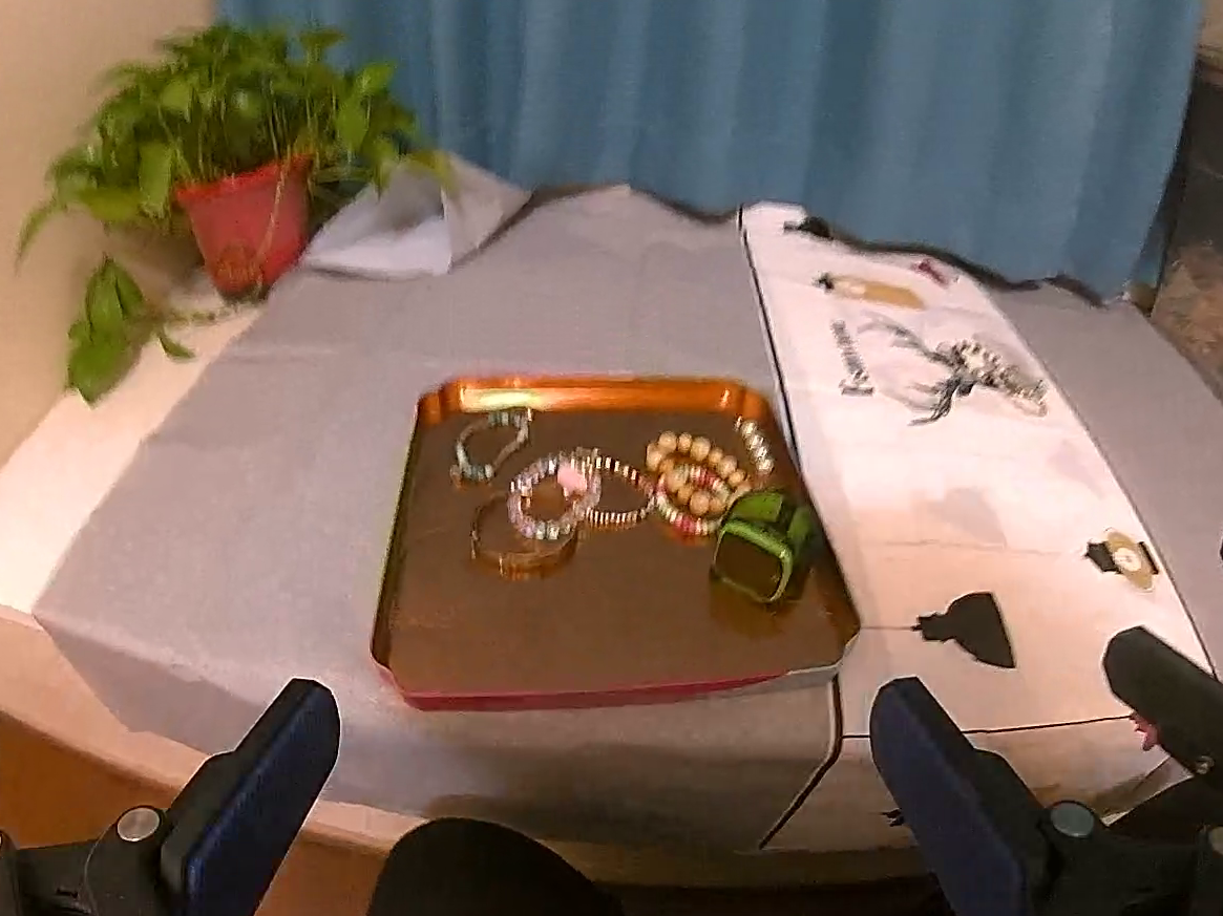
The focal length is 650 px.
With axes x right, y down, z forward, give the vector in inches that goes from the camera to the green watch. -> (3.3, 0.8, 12.8)
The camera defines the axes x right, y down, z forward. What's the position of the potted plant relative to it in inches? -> (-13.9, -13.7, 19.0)
